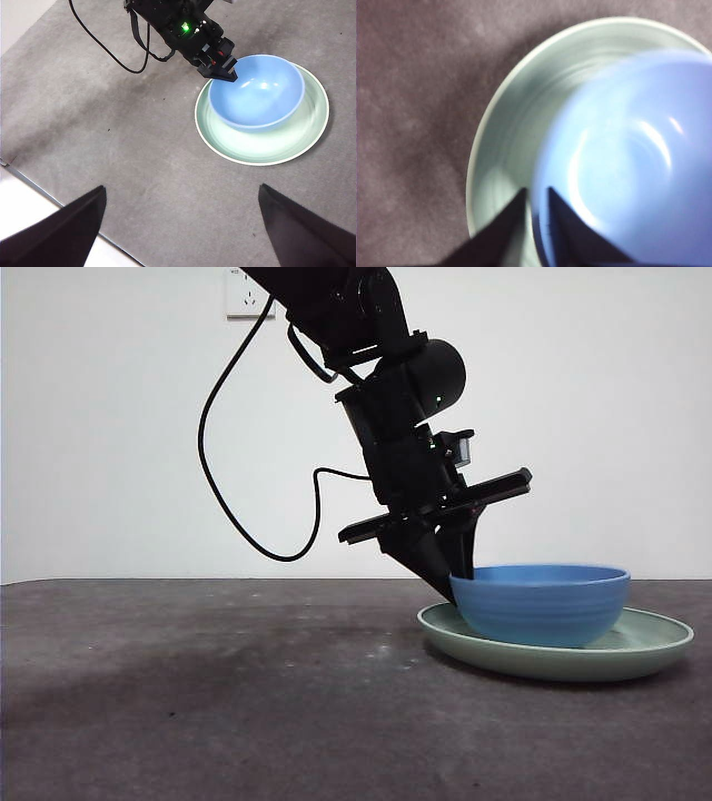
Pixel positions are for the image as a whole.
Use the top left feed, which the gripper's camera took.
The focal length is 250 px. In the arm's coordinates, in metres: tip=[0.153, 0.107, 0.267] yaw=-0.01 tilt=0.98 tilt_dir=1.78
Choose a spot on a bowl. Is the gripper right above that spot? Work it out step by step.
Bowl: at (256, 89)
Going straight down, the gripper lands at: (241, 256)
Error right in the image ≈ 0.058 m
Error up in the image ≈ 0.255 m
Image right, in the arm's axes = (cos(yaw), sin(yaw)) = (cos(-0.01), sin(-0.01)) = (1.000, -0.010)
Image up, in the arm's axes = (-sin(yaw), cos(yaw)) = (0.010, 1.000)
Move = error right · image right + error up · image up = 0.058 · (1.000, -0.010) + 0.255 · (0.010, 1.000) = (0.061, 0.254) m
Target = tip + move = (0.153, 0.107) + (0.061, 0.254) = (0.214, 0.361) m
Distance to move = √(0.061² + 0.254²) = 0.261 m
Lined up (within 0.02 m)? 0.261 ≥ 0.02, so no
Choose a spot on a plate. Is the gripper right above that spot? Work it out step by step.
Plate: at (267, 147)
Going straight down, the gripper lands at: (241, 256)
Error right in the image ≈ 0.058 m
Error up in the image ≈ 0.147 m
Image right, in the arm's axes = (cos(yaw), sin(yaw)) = (cos(-0.01), sin(-0.01)) = (1.000, -0.010)
Image up, in the arm's axes = (-sin(yaw), cos(yaw)) = (0.010, 1.000)
Move = error right · image right + error up · image up = 0.058 · (1.000, -0.010) + 0.147 · (0.010, 1.000) = (0.059, 0.146) m
Target = tip + move = (0.153, 0.107) + (0.059, 0.146) = (0.212, 0.253) m
Distance to move = √(0.059² + 0.146²) = 0.157 m
Lined up (within 0.02 m)? 0.157 ≥ 0.02, so no
